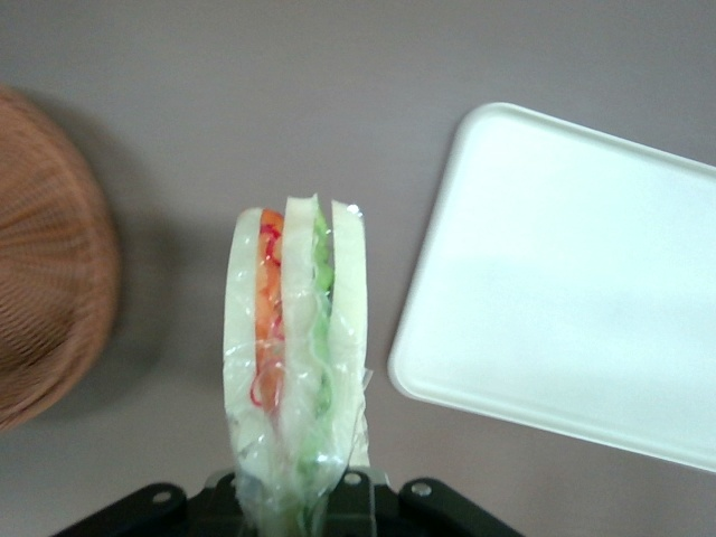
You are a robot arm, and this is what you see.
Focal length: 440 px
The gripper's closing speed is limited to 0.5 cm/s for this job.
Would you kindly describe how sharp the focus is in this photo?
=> Slightly soft and blurry.
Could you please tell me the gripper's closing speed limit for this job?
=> The gripper's closing speed limit is 0.5 cm/s.
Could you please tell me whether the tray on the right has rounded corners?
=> Yes, it does.
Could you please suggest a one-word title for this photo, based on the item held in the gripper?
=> Sandwich
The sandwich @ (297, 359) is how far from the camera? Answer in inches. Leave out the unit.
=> 4.4
